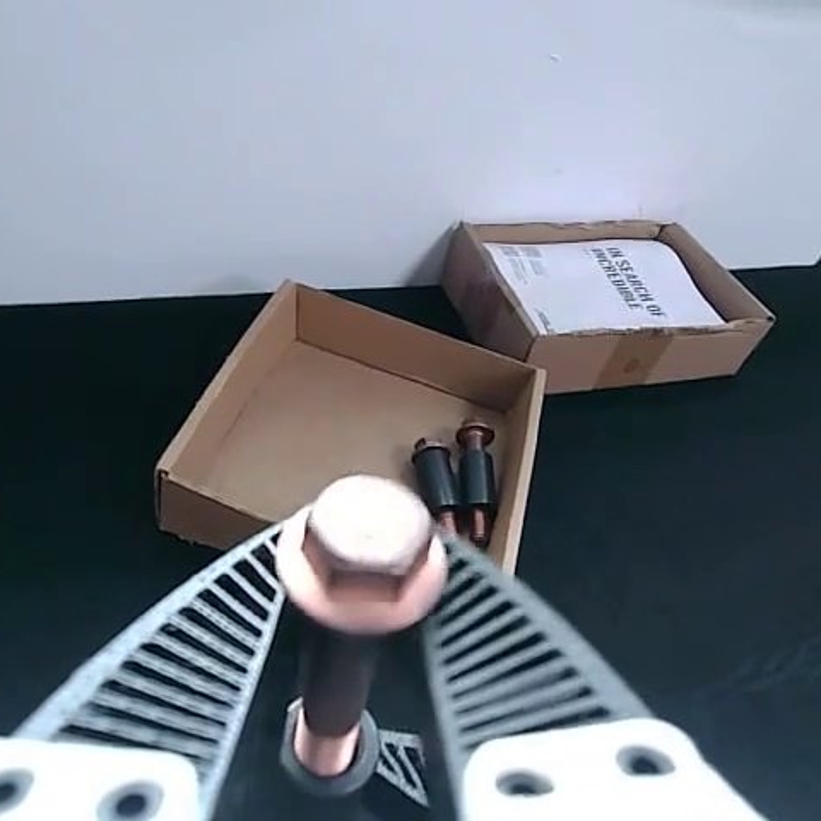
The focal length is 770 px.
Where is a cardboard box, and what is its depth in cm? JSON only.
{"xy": [597, 358], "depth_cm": 48.0}
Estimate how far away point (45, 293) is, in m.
0.43
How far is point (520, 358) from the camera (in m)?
0.46
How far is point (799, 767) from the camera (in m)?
0.34
